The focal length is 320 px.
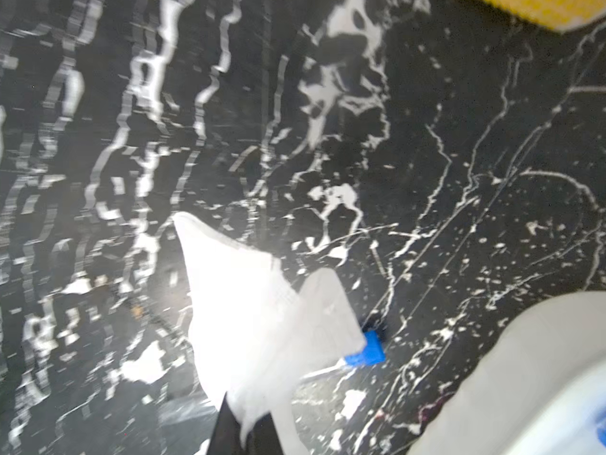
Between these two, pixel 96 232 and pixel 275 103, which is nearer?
pixel 275 103

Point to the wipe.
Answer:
[235, 309]

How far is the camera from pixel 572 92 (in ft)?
0.545

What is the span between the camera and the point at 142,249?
20.1 cm

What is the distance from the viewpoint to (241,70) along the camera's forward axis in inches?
6.88

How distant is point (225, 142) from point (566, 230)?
0.176 metres

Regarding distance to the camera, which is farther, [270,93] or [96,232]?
[96,232]

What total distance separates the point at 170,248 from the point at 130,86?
98mm

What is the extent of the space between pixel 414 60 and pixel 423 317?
0.411 feet

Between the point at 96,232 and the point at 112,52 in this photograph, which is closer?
the point at 112,52

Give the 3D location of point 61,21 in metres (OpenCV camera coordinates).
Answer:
(-0.152, -0.121, 0.177)

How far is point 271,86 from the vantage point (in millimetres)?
175

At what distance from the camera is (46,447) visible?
245 mm

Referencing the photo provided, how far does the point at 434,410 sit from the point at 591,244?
11.2 centimetres

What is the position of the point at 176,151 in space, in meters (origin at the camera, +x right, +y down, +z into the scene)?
(-0.079, -0.044, 0.186)

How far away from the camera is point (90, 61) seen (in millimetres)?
180

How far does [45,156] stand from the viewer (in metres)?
0.195

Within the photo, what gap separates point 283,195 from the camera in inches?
7.32
